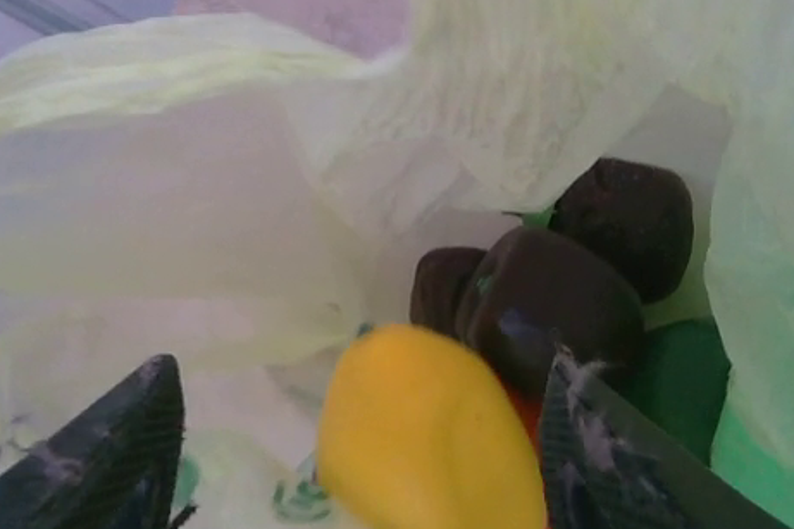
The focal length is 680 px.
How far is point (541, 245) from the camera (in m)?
0.23
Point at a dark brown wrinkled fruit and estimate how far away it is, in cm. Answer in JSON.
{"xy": [626, 211], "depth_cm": 25.4}
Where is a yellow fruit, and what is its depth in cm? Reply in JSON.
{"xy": [426, 452], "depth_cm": 17.9}
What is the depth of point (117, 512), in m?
0.07
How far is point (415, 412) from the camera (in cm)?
18.7
